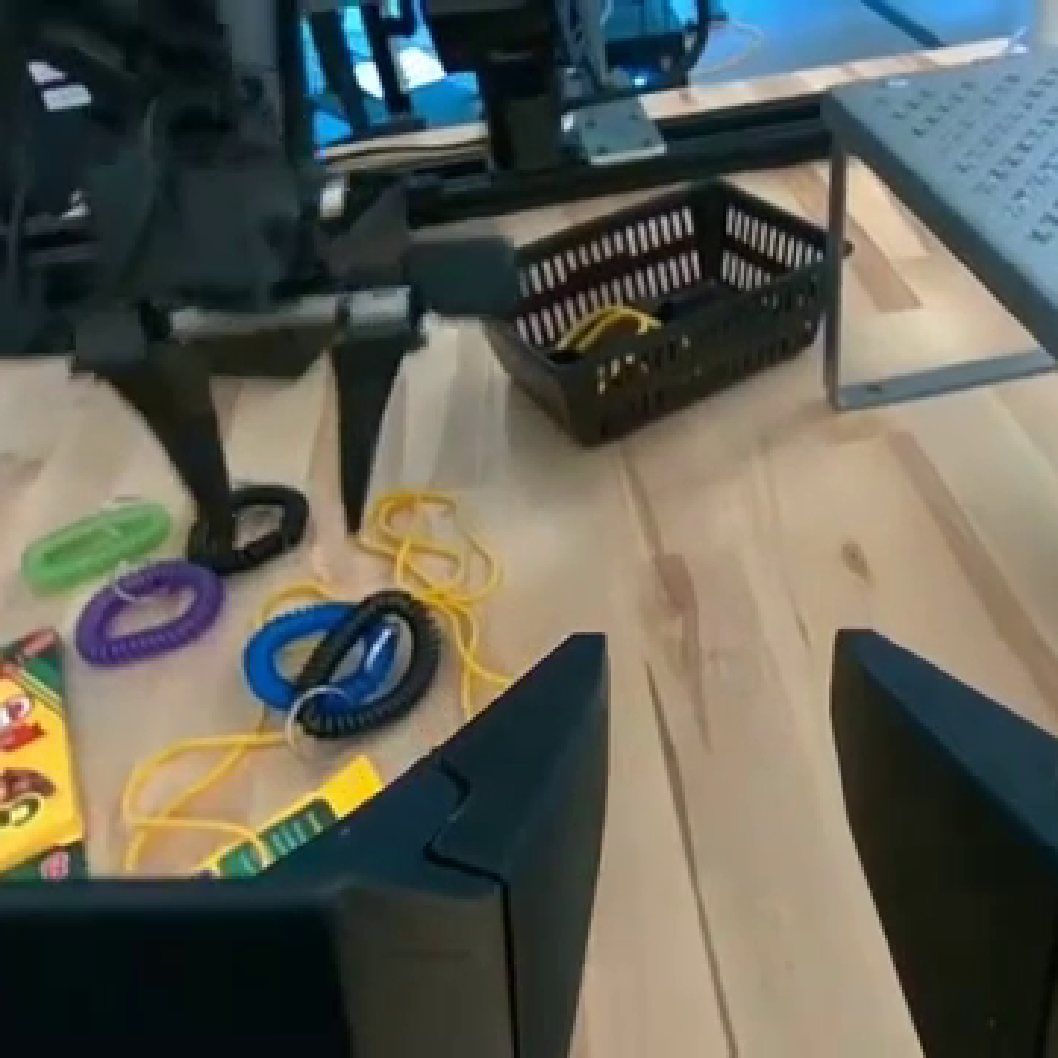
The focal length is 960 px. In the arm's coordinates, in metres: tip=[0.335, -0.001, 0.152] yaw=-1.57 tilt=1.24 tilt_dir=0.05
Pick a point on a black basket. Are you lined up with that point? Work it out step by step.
Black basket: at (703, 260)
Going straight down, the gripper lands: below the picture
Offset right in the picture: about -0.003 m
Offset up in the picture: about 0.403 m
Picture right, in the arm's axes = (cos(yaw), sin(yaw)) = (cos(-1.57), sin(-1.57)) = (0.001, -1.000)
Picture up, in the arm's axes = (-sin(yaw), cos(yaw)) = (1.000, 0.001)
Move = offset right * picture right + offset up * picture up = -0.003 * (0.001, -1.000) + 0.403 * (1.000, 0.001) = (0.403, 0.003) m
Target = tip + move = (0.335, -0.001) + (0.403, 0.003) = (0.738, 0.002) m
Length of the move = sqrt(0.403^2 + 0.003^2) = 0.403 m
Lined up (within 0.02 m)? 0.403 >= 0.02, so no
